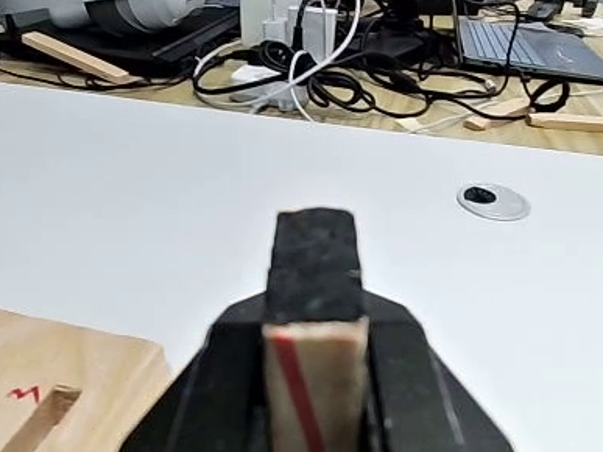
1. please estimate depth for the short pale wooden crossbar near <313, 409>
2.5 in.
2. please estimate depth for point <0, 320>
8.5 in.
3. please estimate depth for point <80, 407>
7.1 in.
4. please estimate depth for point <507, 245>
12.7 in.
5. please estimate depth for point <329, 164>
16.1 in.
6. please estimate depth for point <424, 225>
13.3 in.
